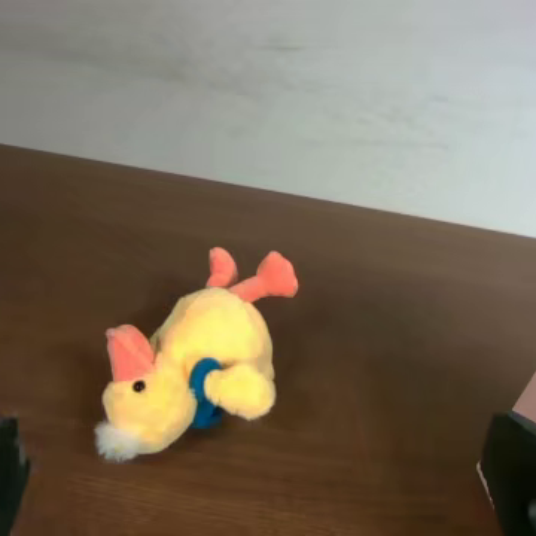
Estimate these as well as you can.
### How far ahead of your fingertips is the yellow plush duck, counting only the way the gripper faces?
Roughly 14.5 cm.

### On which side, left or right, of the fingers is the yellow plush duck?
Left.

